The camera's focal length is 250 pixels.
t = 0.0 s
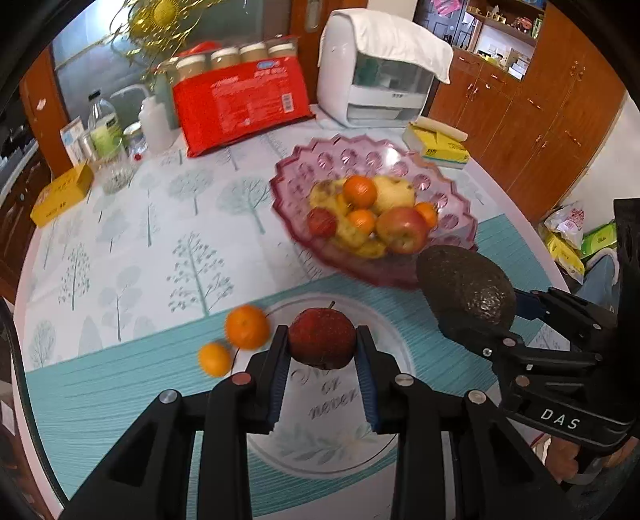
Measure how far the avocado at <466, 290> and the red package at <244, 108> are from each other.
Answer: about 46.3 centimetres
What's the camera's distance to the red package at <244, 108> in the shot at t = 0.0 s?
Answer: about 37.5 centimetres
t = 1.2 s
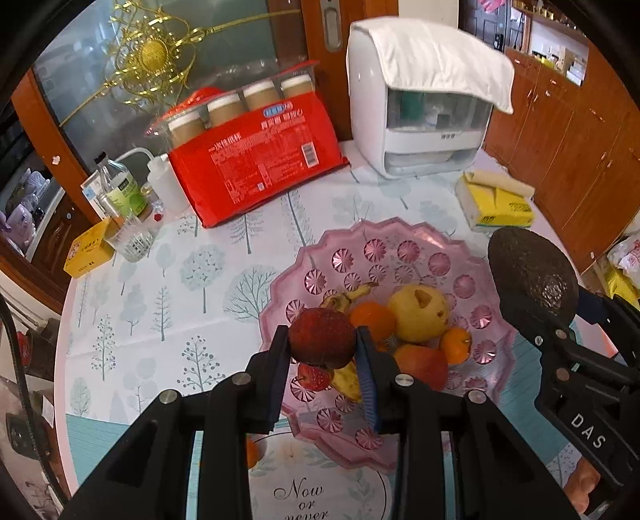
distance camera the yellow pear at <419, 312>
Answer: about 23.4 centimetres
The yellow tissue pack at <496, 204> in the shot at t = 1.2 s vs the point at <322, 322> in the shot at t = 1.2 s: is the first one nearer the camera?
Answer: no
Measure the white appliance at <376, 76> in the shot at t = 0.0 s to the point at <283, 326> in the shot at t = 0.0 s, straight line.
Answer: about 53.7 centimetres
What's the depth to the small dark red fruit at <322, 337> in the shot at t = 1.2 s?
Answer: about 10.4 centimetres
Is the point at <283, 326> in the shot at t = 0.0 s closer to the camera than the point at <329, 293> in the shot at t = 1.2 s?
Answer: yes
